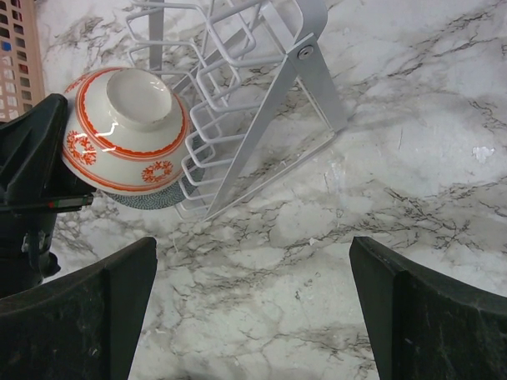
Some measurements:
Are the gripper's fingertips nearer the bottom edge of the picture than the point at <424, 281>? Nope.
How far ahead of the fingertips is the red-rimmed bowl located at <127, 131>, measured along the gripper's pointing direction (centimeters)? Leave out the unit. 11
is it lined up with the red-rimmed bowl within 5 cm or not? Nope.
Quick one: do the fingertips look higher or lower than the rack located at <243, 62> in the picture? Lower.
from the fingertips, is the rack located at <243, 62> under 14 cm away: Yep.
